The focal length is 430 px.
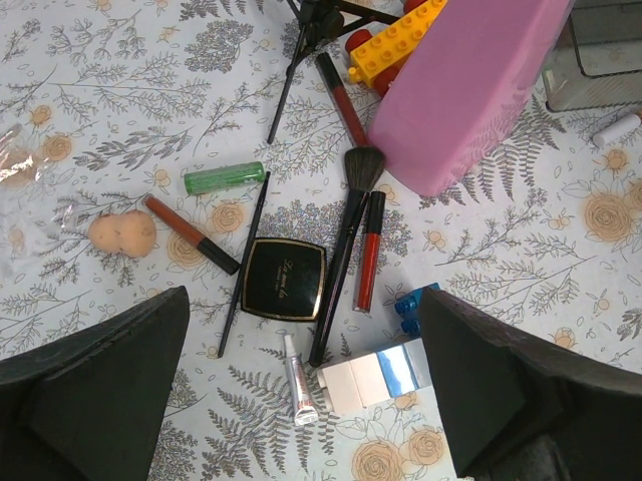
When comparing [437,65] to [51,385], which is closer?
[51,385]

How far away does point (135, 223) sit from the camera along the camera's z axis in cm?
33.9

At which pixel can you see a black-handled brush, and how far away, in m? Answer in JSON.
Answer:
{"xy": [346, 241], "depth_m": 0.363}

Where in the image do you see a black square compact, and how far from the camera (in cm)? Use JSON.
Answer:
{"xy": [284, 278], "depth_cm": 34.7}

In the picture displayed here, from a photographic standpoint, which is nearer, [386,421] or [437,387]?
[437,387]

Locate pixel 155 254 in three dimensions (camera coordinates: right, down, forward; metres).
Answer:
(-0.144, 0.012, 0.370)

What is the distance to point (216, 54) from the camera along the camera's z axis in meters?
0.416

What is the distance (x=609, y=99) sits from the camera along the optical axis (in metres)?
0.370

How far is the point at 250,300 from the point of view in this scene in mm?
344

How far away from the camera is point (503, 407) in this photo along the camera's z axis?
0.285 feet

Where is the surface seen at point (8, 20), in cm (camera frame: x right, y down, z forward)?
(-31.6, -22.2, 42.3)

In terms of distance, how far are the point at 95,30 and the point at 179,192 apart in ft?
0.645

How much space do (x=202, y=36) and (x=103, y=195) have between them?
0.183 m

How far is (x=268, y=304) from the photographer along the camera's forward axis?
0.343m

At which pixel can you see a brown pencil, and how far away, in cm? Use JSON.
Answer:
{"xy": [191, 235], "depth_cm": 36.2}

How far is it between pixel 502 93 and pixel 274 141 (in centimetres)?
20.1

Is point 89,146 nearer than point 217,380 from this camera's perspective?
No

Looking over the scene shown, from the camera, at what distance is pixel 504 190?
387 mm

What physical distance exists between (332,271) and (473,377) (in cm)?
25.6

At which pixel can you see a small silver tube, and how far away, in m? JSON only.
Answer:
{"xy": [299, 381], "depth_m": 0.342}

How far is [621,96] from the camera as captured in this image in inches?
14.45

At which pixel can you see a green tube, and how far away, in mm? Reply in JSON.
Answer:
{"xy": [224, 177], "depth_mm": 369}

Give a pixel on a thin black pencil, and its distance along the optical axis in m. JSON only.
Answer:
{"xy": [243, 266], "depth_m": 0.361}
